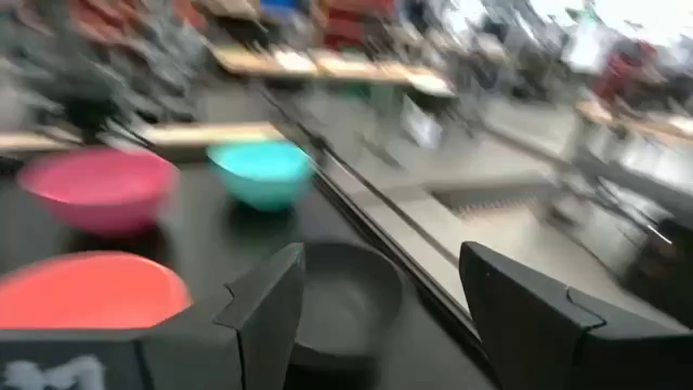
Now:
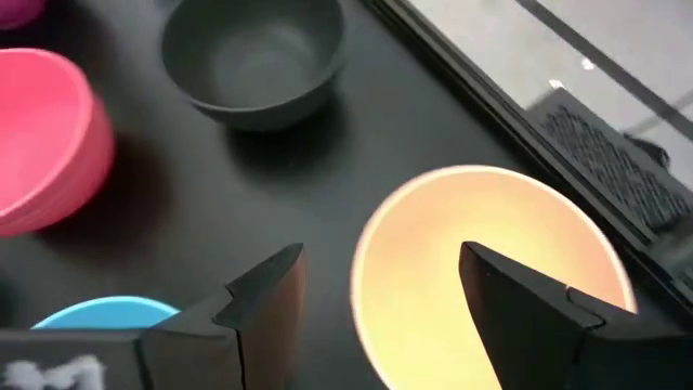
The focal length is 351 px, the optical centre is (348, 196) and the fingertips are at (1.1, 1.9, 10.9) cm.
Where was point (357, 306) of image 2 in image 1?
out of view
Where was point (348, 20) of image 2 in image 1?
[405, 298]
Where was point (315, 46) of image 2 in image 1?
[372, 306]
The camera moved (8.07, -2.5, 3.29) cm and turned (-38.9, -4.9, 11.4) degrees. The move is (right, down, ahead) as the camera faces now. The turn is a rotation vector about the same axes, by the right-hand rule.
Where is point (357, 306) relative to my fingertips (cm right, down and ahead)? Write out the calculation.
Same point in image 1: out of view, so can't triangulate
Estimated depth ≈ 18.3 cm
Right of the camera = (x - centre x) × depth / focal length = (357 - 348) × 18.3 / 351 = 0.5 cm
Down from the camera = (y - centre y) × depth / focal length = (306 - 196) × 18.3 / 351 = 5.7 cm
Offset = (right, down, depth) - fingertips = (0.5, 5.7, 18.3) - (1.1, 1.9, 10.9) = (-0.6, 3.8, 7.4) cm
Would closing now pinch that exact spot? no
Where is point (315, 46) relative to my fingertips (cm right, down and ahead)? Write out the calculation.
Same point in image 1: (372, 306)
Lens distortion: small
Corrected for the turn = (372, 306) rotated by (38.9, 4.9, -11.4) degrees = (402, 48)
Shift in x = 402 - 315 = 87 px
Pixels from centre = 402 - 348 = 54 px
Depth = (focal length × move right - pixels from centre × move ahead) / shift = (351 × 8.07 - 54 × 3.29) / 87 = (2832.57 - 177.66) / 87 = 2654.91 / 87 = 30.5 cm
Right of the camera ≈ -2.9 cm
Down from the camera ≈ -13.2 cm
Offset = (right, down, depth) - fingertips = (-2.9, -13.2, 30.5) - (1.1, 1.9, 10.9) = (-4.0, -15.1, 19.6) cm
Would closing now pinch that exact spot? no
